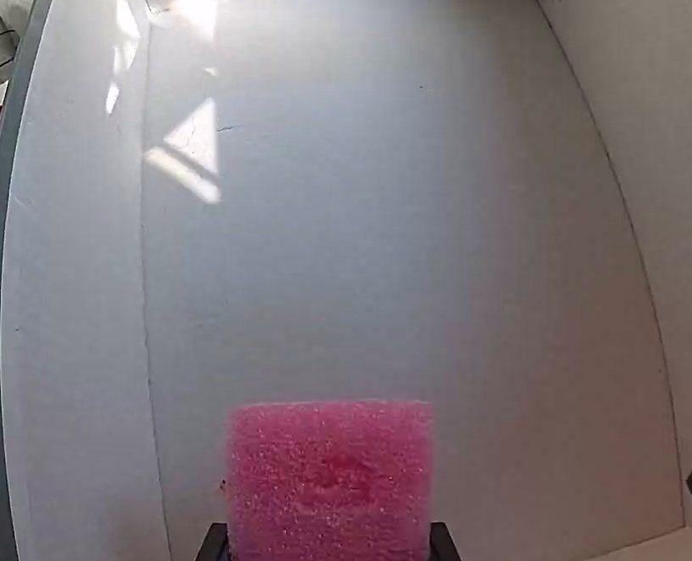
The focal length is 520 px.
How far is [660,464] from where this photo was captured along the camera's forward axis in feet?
0.550

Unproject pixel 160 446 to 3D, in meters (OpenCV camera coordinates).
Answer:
(-0.065, 0.056, 0.166)

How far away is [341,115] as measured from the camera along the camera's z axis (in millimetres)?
209

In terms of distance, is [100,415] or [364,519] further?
[100,415]

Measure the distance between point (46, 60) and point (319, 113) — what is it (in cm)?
11.5

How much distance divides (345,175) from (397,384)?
82 millimetres

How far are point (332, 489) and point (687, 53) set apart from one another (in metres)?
0.180

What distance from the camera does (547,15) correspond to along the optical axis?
231 millimetres

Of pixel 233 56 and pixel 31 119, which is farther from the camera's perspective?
pixel 233 56

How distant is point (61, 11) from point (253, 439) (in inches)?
5.43

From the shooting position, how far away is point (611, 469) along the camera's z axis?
0.167 m

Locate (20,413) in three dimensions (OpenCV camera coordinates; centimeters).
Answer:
(-6.5, 2.3, 8.7)

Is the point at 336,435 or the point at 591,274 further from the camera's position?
the point at 591,274

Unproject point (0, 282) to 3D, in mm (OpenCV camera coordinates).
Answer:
(-69, -4, 88)

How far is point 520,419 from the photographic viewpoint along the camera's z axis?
6.79 inches

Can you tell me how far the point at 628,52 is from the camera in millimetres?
175

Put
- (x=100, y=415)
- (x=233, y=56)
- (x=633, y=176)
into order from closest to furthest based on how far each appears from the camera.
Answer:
(x=100, y=415) → (x=633, y=176) → (x=233, y=56)

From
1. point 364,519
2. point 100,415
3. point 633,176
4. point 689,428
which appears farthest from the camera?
point 633,176

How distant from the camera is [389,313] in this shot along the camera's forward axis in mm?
183

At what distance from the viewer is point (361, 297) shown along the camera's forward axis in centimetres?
18.5

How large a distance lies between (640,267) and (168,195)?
19.2 cm

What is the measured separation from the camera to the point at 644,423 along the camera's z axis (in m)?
0.173

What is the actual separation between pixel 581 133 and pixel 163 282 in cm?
18.7
